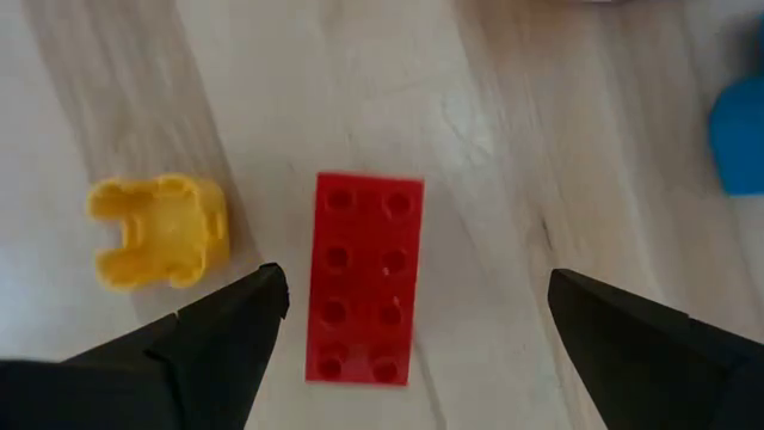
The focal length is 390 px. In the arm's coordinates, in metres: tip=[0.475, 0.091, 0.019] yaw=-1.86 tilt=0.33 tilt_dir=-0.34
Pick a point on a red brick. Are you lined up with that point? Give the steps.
Red brick: pixel (363, 277)
Spot straight below the gripper: (419, 281)
Offset right in the image ≈ -0.016 m
Offset up in the image ≈ 0.001 m
Image right, in the arm's axes = (cos(yaw), sin(yaw)) = (cos(-1.86), sin(-1.86)) = (-0.285, -0.958)
Image up, in the arm's axes = (-sin(yaw), cos(yaw)) = (0.958, -0.285)
Move = offset right · image right + offset up · image up = -0.016 · (-0.285, -0.958) + 0.001 · (0.958, -0.285) = (0.006, 0.015) m
New position = tip + move = (0.475, 0.091) + (0.006, 0.015) = (0.481, 0.106) m
Length of the move = √(0.006² + 0.015²) = 0.016 m
Lined up (within 0.02 m)? 0.016 < 0.02, so yes
